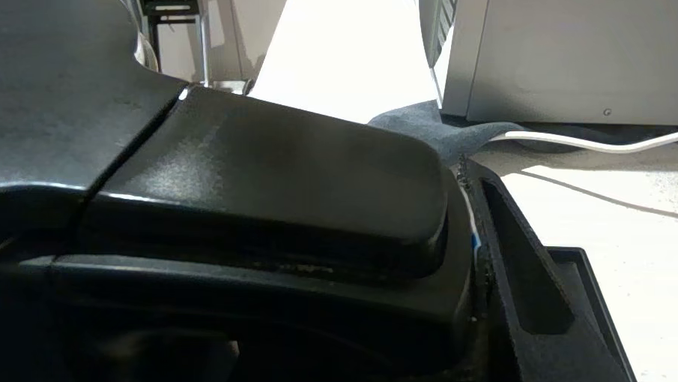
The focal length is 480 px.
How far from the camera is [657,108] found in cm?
51.3

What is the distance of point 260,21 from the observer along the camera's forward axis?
5.363 feet

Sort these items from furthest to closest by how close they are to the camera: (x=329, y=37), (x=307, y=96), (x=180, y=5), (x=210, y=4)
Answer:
(x=210, y=4) > (x=180, y=5) > (x=329, y=37) > (x=307, y=96)

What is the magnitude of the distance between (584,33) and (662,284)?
0.24 m

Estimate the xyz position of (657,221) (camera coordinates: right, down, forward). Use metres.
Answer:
(0.305, 0.030, 0.444)

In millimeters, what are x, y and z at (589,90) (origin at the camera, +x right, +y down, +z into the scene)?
(266, -106, 501)

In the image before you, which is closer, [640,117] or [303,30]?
[640,117]

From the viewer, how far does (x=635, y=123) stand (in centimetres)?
52.5

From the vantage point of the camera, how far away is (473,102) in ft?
1.69

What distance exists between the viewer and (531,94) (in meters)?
0.51

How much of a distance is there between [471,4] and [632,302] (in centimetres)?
29.5

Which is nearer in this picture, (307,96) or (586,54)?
(586,54)

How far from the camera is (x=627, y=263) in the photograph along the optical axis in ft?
1.34

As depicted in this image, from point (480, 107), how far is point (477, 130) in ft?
0.18

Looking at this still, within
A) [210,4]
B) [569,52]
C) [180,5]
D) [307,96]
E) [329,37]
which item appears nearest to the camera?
[569,52]

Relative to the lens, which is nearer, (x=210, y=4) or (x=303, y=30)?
(x=303, y=30)

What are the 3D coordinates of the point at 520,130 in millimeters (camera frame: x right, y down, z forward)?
(184, -60, 483)

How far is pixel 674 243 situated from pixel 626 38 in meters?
0.20

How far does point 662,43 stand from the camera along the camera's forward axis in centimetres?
46.6

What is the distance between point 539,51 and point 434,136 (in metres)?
0.14

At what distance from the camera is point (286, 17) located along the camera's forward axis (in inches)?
31.40

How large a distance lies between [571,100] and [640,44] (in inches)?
3.20

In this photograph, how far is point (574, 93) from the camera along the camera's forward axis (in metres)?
0.50
